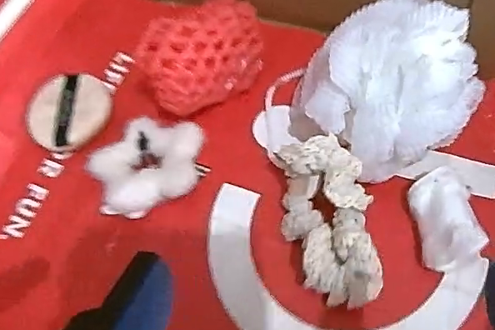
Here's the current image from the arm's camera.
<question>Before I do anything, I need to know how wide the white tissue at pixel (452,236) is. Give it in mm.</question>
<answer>27</answer>
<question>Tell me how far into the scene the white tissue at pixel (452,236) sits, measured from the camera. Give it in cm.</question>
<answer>22.3</answer>
